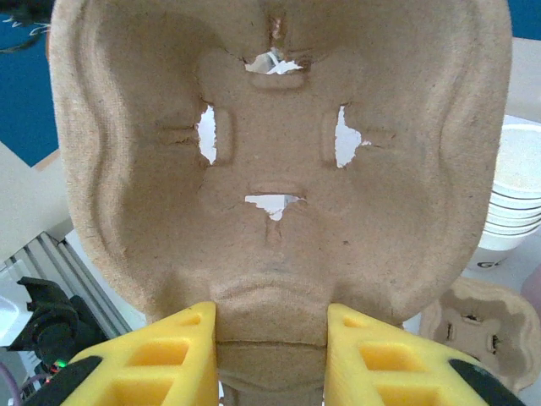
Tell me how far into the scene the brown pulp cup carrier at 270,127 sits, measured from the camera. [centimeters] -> 11.6 centimeters
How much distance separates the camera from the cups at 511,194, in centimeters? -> 30.4 centimeters
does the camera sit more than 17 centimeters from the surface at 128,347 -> no
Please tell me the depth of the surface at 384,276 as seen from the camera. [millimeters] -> 92 millimeters
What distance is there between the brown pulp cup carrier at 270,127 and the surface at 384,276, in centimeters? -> 6.1 centimeters
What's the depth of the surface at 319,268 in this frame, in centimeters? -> 9.4 centimeters
